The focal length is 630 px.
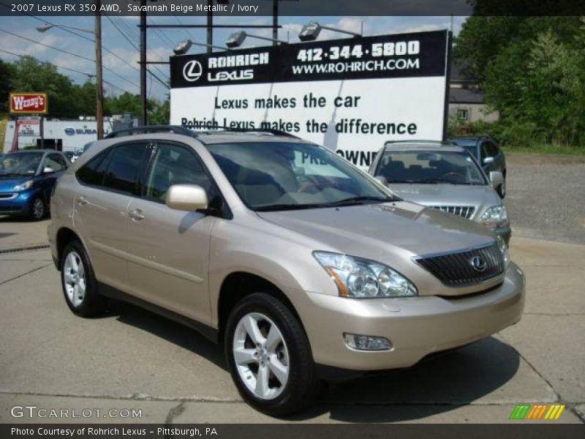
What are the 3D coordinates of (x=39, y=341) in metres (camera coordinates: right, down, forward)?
(-2.14, 1.03, 5.34)

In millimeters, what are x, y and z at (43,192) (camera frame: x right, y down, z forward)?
(-5637, -621, 14273)

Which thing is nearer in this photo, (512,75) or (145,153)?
(145,153)

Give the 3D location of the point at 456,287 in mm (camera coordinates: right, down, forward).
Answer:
(964, 397, 3703)

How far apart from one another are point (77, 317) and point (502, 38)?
68713mm

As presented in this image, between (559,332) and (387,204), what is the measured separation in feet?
6.87

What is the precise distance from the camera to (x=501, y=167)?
19.1m

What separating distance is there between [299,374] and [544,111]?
41.7 metres

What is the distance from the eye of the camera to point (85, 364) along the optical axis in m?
4.79

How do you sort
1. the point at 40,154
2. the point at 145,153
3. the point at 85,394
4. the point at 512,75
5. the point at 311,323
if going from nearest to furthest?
1. the point at 311,323
2. the point at 85,394
3. the point at 145,153
4. the point at 40,154
5. the point at 512,75

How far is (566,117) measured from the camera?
39.1 m

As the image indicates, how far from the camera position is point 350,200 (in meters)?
4.75

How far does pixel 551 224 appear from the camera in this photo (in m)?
12.3

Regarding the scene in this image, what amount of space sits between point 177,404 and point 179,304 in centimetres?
78

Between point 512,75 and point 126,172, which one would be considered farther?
point 512,75

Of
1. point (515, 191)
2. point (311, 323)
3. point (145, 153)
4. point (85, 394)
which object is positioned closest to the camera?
point (311, 323)

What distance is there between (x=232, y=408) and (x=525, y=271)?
17.2 feet

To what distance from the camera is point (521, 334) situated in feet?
18.0

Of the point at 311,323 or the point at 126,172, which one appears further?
the point at 126,172

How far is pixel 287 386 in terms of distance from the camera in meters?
3.69

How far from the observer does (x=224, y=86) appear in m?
14.7

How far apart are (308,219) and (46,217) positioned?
12.1 metres

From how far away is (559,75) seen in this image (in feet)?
137
